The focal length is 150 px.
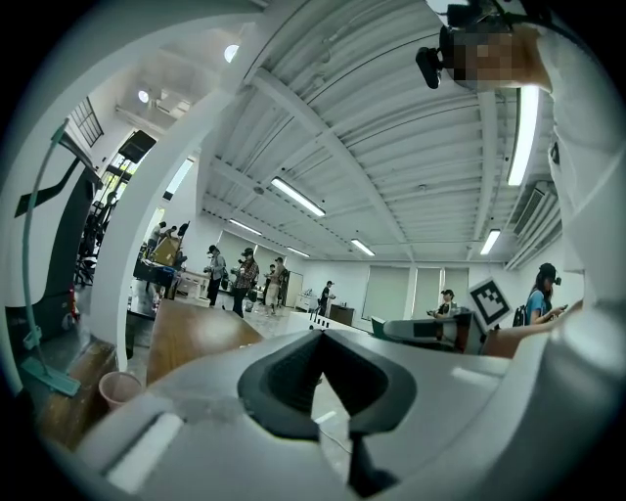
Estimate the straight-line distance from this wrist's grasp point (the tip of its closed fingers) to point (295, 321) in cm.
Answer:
286.4

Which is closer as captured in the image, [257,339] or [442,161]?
[257,339]

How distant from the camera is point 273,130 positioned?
5.430 feet

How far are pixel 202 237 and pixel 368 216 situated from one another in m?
5.588

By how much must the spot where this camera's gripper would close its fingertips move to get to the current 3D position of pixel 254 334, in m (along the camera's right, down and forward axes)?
(-0.396, 0.457, 0.714)

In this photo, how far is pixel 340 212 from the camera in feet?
10.522

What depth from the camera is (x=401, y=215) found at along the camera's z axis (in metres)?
2.710

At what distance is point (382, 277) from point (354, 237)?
180.4cm

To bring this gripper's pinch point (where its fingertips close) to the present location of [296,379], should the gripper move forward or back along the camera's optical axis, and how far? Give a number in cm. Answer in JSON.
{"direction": "back", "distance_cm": 4.1}

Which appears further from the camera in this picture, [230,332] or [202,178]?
[202,178]

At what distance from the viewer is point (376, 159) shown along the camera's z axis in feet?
5.734

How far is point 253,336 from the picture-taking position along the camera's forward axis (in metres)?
0.792

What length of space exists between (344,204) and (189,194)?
5706mm

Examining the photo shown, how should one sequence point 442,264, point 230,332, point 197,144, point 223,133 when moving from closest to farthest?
point 230,332
point 197,144
point 223,133
point 442,264

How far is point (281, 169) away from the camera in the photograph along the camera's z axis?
231.8 cm

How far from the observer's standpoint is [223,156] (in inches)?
86.80

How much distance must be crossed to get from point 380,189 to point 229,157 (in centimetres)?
277.7

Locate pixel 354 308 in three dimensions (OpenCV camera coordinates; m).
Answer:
(1.273, 1.865, 4.701)

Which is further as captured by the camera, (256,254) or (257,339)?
(256,254)

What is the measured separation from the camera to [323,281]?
527.9 cm

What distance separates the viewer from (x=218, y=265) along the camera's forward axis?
300.1 centimetres

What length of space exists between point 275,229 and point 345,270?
9.290ft

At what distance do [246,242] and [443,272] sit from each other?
6.647 m

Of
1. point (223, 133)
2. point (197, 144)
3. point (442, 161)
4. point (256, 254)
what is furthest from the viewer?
point (256, 254)

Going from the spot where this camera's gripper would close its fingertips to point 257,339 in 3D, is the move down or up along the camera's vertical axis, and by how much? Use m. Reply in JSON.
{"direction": "down", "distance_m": 0.452}

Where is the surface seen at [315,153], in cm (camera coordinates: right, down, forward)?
(-1.6, -145.0, 190.3)

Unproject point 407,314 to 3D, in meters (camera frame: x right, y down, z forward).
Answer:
(2.805, 1.902, 3.965)
